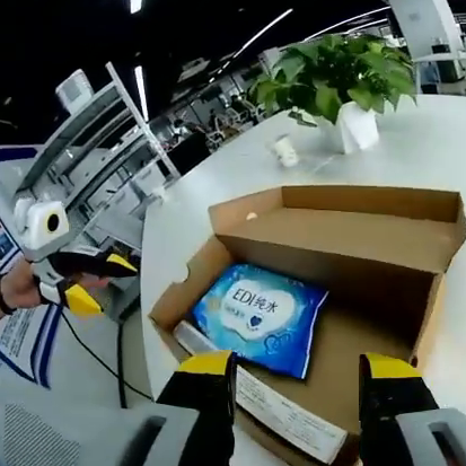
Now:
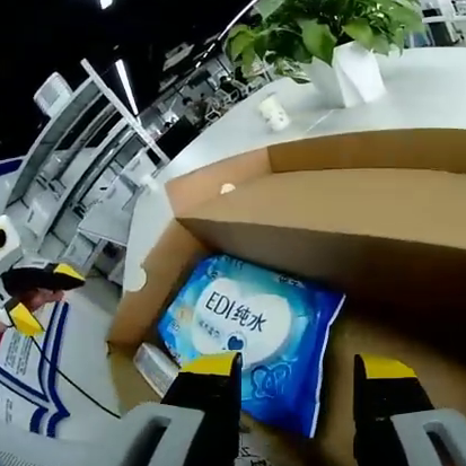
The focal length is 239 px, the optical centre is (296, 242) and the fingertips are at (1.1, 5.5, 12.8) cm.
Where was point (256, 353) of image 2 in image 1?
[270, 326]
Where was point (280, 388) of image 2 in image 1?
[284, 347]
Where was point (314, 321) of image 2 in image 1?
[308, 307]
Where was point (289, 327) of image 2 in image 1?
[292, 311]
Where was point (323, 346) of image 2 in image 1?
[312, 321]
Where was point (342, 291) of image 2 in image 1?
[327, 289]
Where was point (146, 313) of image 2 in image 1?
[184, 300]
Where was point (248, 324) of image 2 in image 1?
[265, 308]
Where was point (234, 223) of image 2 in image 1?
[258, 242]
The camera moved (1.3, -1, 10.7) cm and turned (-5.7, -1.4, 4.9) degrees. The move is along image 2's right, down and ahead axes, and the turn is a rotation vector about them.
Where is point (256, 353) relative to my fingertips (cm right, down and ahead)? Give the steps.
Match in image 1: (270, 326)
Lens distortion: too large to triangulate
Depth ≈ 15.7 cm
Right of the camera ≈ -2.9 cm
Down from the camera ≈ 8.0 cm
From the fingertips = (right, down, depth) - fingertips = (-2.9, 8.0, 15.7) - (1.1, 5.5, 12.8) = (-4.0, 2.5, 2.9) cm
Would the fingertips close on that exact spot? no
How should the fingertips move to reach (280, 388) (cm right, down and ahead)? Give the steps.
Match in image 1: (284, 347)
Lens distortion: too large to triangulate
Depth ≈ 13.6 cm
Right of the camera ≈ -1.1 cm
Down from the camera ≈ 9.6 cm
From the fingertips = (right, down, depth) - fingertips = (-1.1, 9.6, 13.6) - (1.1, 5.5, 12.8) = (-2.2, 4.1, 0.8) cm
Would the fingertips close on that exact spot? no
